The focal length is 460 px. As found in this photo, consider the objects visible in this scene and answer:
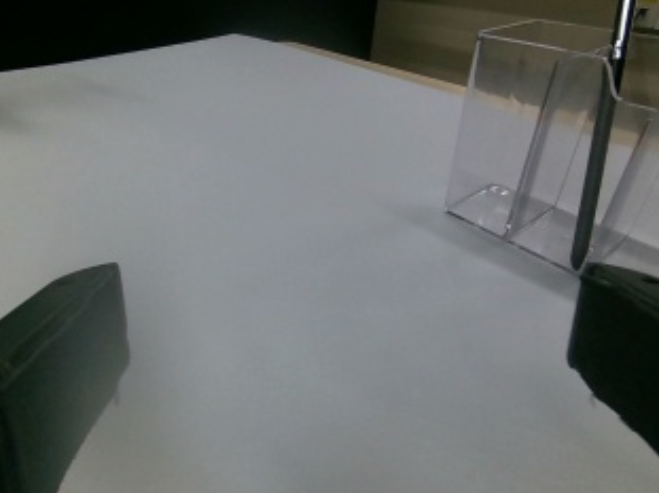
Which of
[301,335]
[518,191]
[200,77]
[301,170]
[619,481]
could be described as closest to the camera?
[619,481]

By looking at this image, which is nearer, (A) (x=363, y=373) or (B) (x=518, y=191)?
(A) (x=363, y=373)

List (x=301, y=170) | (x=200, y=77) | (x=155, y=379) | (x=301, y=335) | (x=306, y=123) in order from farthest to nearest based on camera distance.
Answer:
(x=200, y=77) > (x=306, y=123) > (x=301, y=170) > (x=301, y=335) > (x=155, y=379)

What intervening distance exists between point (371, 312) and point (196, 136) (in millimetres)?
236

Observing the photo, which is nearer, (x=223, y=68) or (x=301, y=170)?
(x=301, y=170)

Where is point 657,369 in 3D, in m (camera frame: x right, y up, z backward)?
(0.051, -0.019, -0.074)

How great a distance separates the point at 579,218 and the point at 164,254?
0.669 feet

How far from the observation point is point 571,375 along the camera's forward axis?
0.183 meters

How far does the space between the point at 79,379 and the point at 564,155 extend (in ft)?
0.706

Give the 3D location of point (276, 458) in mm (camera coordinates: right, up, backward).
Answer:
(-18, -70, -150)

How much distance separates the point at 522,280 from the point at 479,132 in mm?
79

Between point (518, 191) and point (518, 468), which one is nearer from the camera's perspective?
point (518, 468)

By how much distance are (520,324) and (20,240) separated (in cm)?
25.9

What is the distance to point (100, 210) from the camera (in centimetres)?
27.1

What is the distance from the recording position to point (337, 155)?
0.347 metres

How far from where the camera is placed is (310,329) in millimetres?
198

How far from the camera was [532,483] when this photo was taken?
14.7cm

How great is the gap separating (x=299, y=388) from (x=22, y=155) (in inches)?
11.65

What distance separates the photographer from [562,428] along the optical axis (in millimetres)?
163

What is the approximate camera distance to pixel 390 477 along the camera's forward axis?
0.146 meters

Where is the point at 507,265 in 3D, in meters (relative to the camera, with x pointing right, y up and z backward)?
(0.091, -0.010, -0.241)

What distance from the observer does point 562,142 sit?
0.697ft

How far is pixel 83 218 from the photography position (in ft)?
0.863
